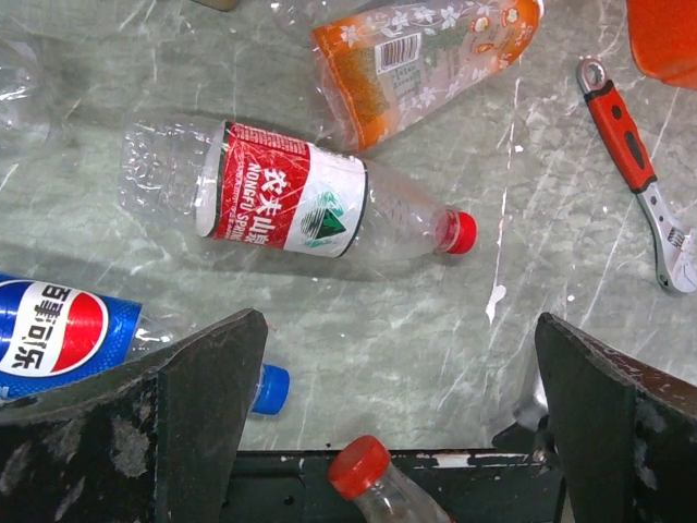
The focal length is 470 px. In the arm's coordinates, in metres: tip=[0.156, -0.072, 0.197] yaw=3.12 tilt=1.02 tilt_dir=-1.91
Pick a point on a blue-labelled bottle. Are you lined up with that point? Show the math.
Blue-labelled bottle: pixel (45, 332)
Where the gripper would land if it went straight down: (280, 302)
Error right in the image ≈ -0.119 m
Error up in the image ≈ -0.013 m
Image right, in the arm's axes = (cos(yaw), sin(yaw)) = (cos(3.12), sin(3.12)) = (-1.000, 0.022)
Image up, in the arm's axes = (-sin(yaw), cos(yaw)) = (-0.022, -1.000)
Move = error right * image right + error up * image up = -0.119 * (-1.000, 0.022) + (-0.013) * (-0.022, -1.000) = (0.119, 0.010) m
Target = tip + move = (0.156, -0.072) + (0.119, 0.010) = (0.275, -0.062) m
Distance to move = sqrt(0.119^2 + 0.010^2) = 0.119 m
Lined up (within 0.02 m)? 0.119 >= 0.02, so no
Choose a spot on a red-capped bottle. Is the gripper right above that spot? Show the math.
Red-capped bottle: pixel (369, 482)
Where the gripper would land if it went straight down: (280, 302)
Error right in the image ≈ 0.050 m
Error up in the image ≈ -0.114 m
Image right, in the arm's axes = (cos(yaw), sin(yaw)) = (cos(3.12), sin(3.12)) = (-1.000, 0.022)
Image up, in the arm's axes = (-sin(yaw), cos(yaw)) = (-0.022, -1.000)
Move = error right * image right + error up * image up = 0.050 * (-1.000, 0.022) + (-0.114) * (-0.022, -1.000) = (-0.047, 0.115) m
Target = tip + move = (0.156, -0.072) + (-0.047, 0.115) = (0.109, 0.043) m
Distance to move = sqrt((-0.047)^2 + 0.115^2) = 0.124 m
Lined up (within 0.02 m)? 0.124 >= 0.02, so no
